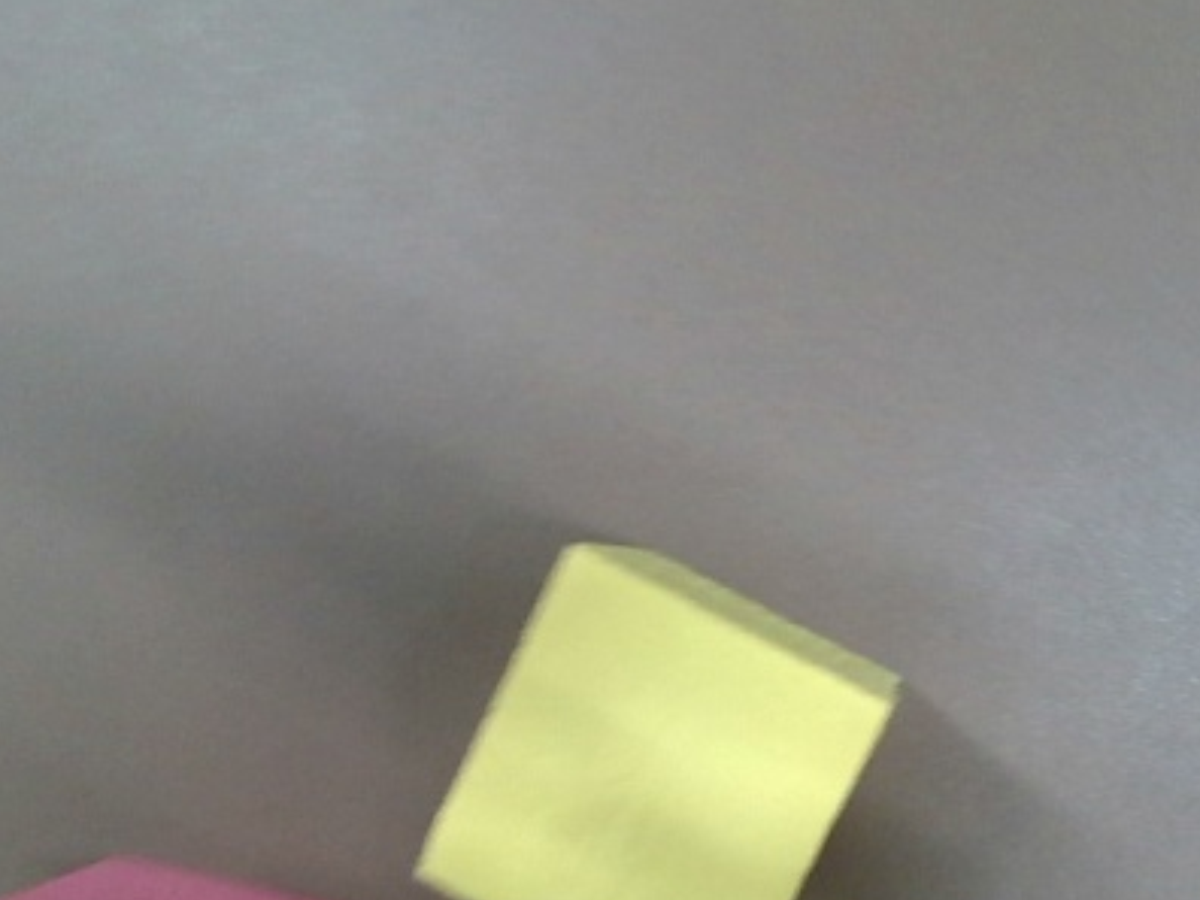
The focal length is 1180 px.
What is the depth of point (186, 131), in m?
0.263
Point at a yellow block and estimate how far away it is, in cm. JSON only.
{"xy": [671, 750], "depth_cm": 18.5}
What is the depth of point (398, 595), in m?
0.257
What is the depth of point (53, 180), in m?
0.269
